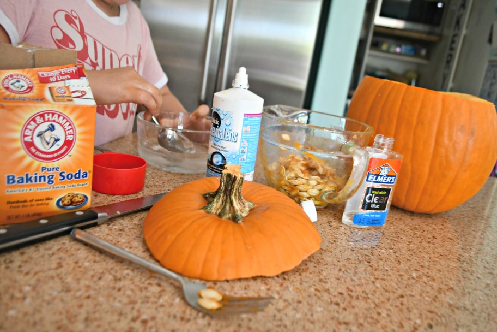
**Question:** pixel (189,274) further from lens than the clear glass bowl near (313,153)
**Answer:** No

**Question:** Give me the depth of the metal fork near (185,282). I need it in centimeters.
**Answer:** 43.5 cm

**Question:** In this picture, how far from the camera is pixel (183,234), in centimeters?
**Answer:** 45.8 cm

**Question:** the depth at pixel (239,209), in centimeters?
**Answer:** 49.2 cm

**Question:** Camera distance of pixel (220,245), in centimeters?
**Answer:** 45.0 cm

